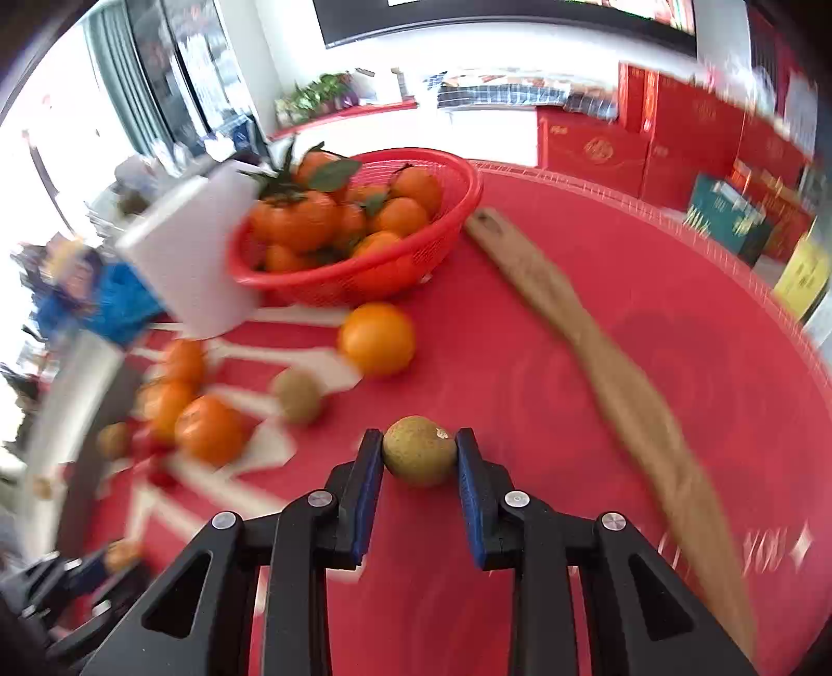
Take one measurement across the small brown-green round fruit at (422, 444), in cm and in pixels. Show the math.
Actual span: about 2.3 cm
Endpoints: (404, 481), (434, 421)
Span in the image = sqrt((434 - 404)^2 + (481 - 421)^2) = 67 px
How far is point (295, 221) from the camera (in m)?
0.15
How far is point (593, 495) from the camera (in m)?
0.11
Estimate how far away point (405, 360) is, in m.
0.14
